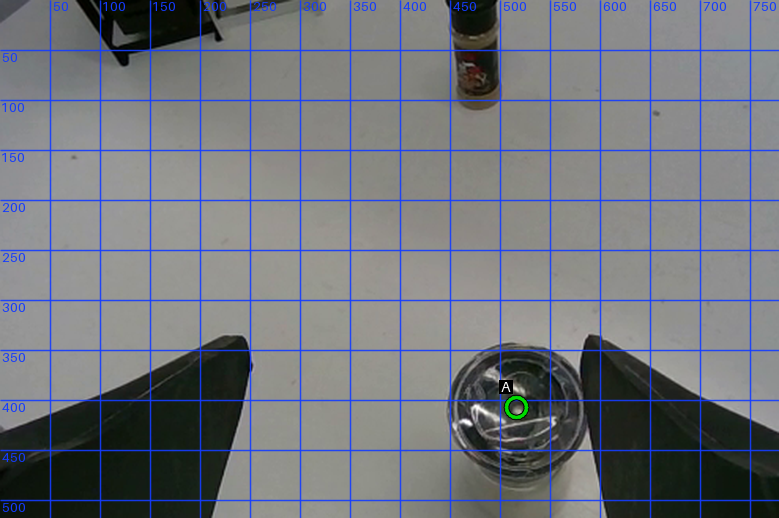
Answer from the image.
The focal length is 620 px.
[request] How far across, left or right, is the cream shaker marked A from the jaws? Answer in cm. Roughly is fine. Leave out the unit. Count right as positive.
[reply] 4
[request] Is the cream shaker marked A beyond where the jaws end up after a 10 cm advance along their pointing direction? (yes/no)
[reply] No
